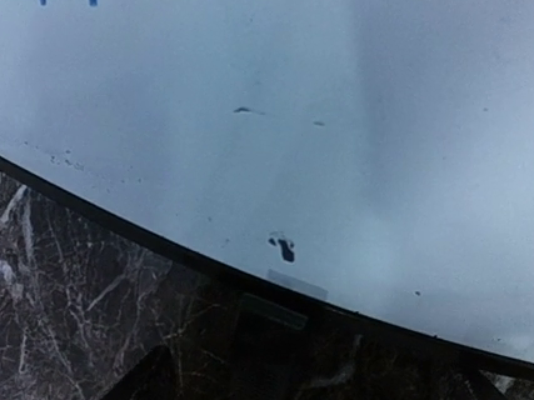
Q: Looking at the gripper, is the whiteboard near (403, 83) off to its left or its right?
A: right
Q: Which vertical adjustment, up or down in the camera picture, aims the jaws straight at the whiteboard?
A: up
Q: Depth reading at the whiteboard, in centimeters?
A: 5.8 cm
